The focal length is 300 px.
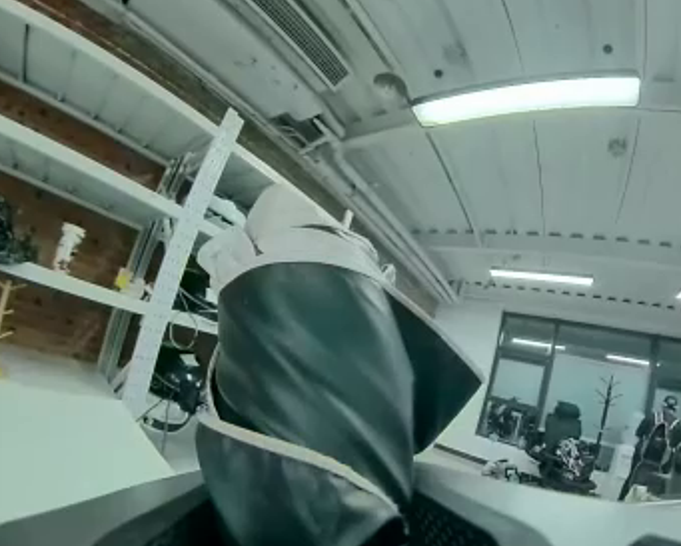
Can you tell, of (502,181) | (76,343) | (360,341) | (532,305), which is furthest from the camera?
(532,305)

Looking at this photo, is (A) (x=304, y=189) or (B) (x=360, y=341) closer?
(B) (x=360, y=341)

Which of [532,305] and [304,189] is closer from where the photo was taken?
[304,189]

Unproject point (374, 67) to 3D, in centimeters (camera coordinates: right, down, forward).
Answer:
(24.8, -140.5, 190.6)

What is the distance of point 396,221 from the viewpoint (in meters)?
3.063

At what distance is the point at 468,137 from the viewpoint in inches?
90.82

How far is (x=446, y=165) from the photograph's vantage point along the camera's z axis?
8.396 ft

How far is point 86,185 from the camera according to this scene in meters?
1.086

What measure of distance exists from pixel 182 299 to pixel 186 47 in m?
1.601

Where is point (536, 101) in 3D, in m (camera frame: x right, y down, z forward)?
(1.023, -0.918, 1.379)

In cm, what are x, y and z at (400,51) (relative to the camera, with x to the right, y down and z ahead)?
(39.8, -142.1, 174.9)

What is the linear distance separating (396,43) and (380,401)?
2.230 m

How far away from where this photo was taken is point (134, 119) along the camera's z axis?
1.270m

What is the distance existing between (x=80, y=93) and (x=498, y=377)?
19.745ft

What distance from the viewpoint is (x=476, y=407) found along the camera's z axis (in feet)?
15.467

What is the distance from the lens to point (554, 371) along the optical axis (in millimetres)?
4341

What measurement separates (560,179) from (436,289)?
263.1 cm

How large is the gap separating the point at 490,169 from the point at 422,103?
49.32 inches

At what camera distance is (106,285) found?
4.678 ft

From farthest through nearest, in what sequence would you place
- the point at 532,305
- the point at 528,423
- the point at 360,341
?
the point at 532,305 > the point at 528,423 > the point at 360,341

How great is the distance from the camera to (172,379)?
1.225 m

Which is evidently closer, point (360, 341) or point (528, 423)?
point (360, 341)

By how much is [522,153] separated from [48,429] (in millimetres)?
3046
